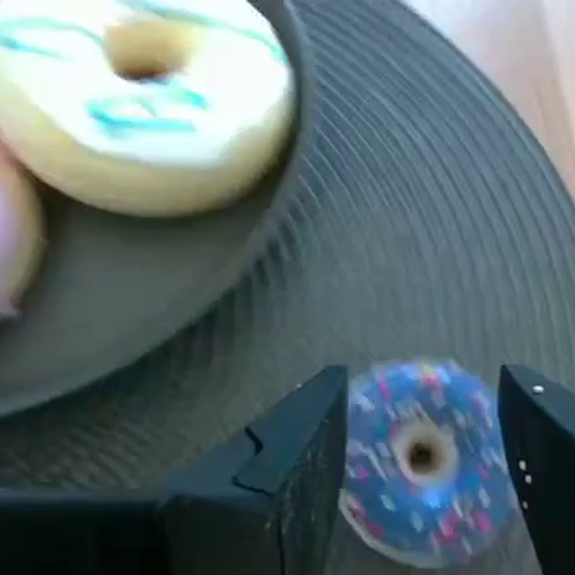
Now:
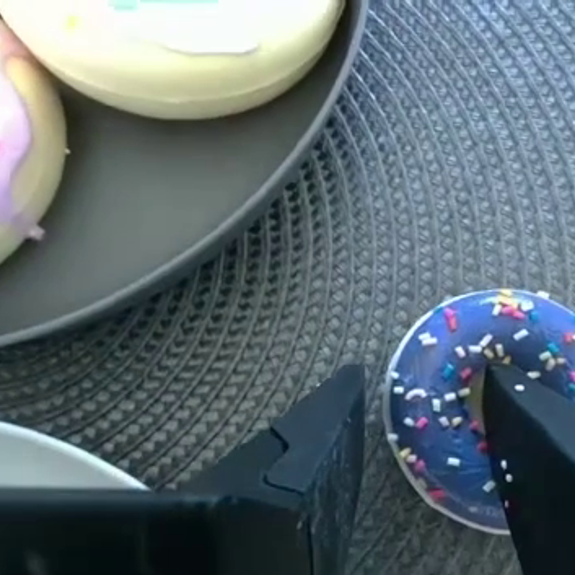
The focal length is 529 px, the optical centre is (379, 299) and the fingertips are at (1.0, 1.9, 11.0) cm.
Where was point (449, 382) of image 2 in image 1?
[384, 441]
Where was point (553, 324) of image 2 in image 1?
[465, 393]
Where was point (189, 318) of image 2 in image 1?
[153, 389]
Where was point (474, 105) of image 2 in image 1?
[397, 205]
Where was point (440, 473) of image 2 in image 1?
[377, 516]
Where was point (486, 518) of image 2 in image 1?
[418, 554]
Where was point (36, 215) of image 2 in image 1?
[15, 299]
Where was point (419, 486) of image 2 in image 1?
[358, 527]
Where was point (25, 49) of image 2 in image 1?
[9, 155]
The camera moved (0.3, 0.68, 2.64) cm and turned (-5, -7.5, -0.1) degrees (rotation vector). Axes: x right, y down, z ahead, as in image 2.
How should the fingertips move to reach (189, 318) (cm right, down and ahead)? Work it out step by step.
Match in image 1: (153, 389)
Lens distortion: small
Corrected for the turn = (153, 389) rotated by (5, 7.5, 0.1) degrees = (233, 339)
Parallax in x = 233 - 189 = 44 px
Pixels from centre = 233 - 379 = -146 px
Depth = (focal length × move right - pixels from centre × move ahead) / parallax = (529 × 0.3 - (-146) × 2.64) / 44 = (158.7 - (-385.44)) / 44 = 544.14 / 44 = 12.4 cm
Right of the camera = (x - centre x) × depth / focal length = (189 - 379) × 12.4 / 529 = -4.5 cm
Down from the camera = (y - centre y) × depth / focal length = (318 - 299) × 12.4 / 529 = 0.4 cm
From the fingertips = (right, down, depth) - fingertips = (-4.5, 0.4, 12.4) - (1.0, 1.9, 11.0) = (-5.5, -1.5, 1.4) cm
Between the fingers? no
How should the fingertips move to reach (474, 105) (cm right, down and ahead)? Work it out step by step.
Match in image 1: (397, 205)
Lens distortion: small
Corrected for the turn = (397, 205) rotated by (5, 7.5, 0.1) degrees = (468, 155)
Parallax in y = 155 - 105 = 50 px
Pixels from centre = 155 - 299 = -144 px
Depth = (focal length × move down - pixels from centre × move ahead) / parallax = (529 × 0.68 - (-144) × 2.64) / 50 = (359.72 - (-380.16)) / 50 = 739.88 / 50 = 14.8 cm
Right of the camera = (x - centre x) × depth / focal length = (474 - 379) × 14.8 / 529 = 2.7 cm
Down from the camera = (y - centre y) × depth / focal length = (105 - 299) × 14.8 / 529 = -5.4 cm
From the fingertips = (right, down, depth) - fingertips = (2.7, -5.4, 14.8) - (1.0, 1.9, 11.0) = (1.7, -7.3, 3.8) cm
Between the fingers? no
